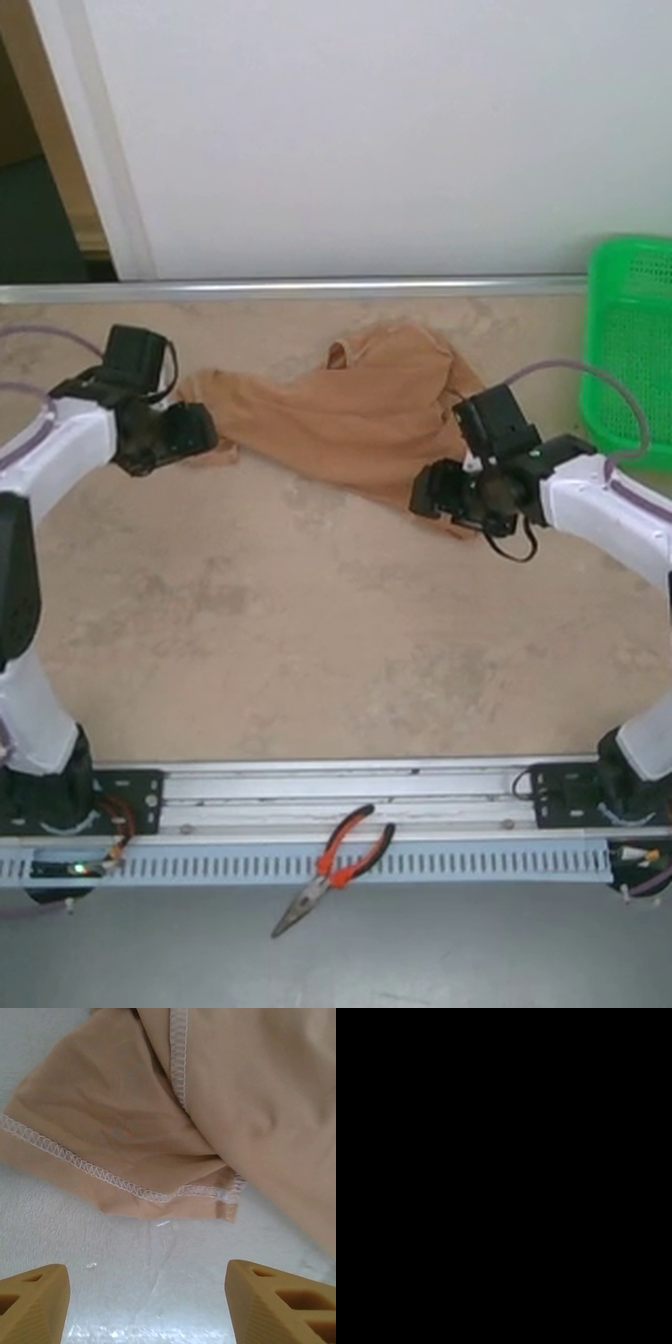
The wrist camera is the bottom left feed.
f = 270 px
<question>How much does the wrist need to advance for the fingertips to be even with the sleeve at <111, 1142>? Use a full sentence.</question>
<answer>The approach depth from the fingertips to the sleeve at <111, 1142> is about 5.7 centimeters.</answer>
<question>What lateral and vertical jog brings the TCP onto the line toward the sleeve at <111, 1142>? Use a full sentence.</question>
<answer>Aiming the tool tip at the sleeve at <111, 1142> without moving forward requires 1.6 centimeters left and 2.8 centimeters up.</answer>
